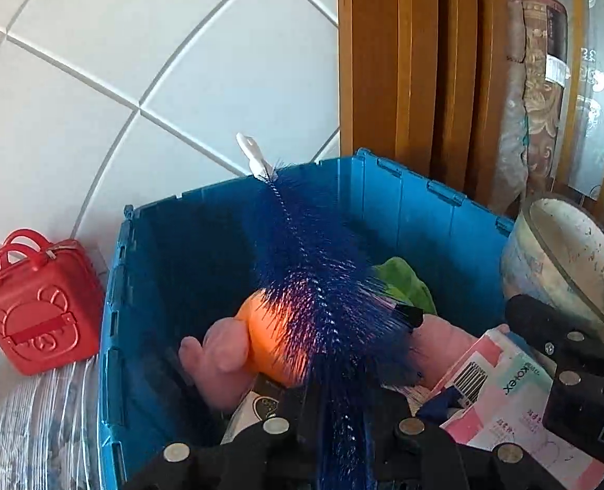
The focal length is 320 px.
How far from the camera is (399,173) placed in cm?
43.9

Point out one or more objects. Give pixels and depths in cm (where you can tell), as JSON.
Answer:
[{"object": "plastic-wrapped counter", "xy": [17, 446]}, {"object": "pink tissue pack", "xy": [504, 399]}, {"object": "pink plush toy", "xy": [221, 352], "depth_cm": 24.0}, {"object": "red toy case", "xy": [35, 303]}, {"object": "blue bottle brush", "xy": [321, 295], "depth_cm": 13.9}, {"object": "blue plastic crate", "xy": [394, 221], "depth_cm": 46.9}]

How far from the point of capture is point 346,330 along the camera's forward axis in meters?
0.125

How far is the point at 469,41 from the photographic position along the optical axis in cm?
59.1

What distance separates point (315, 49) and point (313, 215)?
25.05 inches

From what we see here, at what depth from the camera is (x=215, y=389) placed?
0.808 ft

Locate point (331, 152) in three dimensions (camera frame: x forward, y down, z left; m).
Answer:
(0.782, -0.232, -0.068)

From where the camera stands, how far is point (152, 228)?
45.1 centimetres

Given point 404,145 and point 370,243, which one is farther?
point 404,145

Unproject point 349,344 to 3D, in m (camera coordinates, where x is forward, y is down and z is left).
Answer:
(0.119, 0.039, -0.018)

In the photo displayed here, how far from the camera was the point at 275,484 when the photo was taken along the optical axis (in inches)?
2.41

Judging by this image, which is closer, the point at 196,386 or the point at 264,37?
the point at 196,386

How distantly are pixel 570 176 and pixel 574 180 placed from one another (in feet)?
0.078

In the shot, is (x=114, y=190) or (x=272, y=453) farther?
(x=114, y=190)

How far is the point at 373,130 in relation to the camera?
671mm

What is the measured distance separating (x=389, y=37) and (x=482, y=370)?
668 millimetres

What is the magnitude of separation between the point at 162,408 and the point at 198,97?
595 millimetres

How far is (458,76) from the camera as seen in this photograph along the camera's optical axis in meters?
0.629
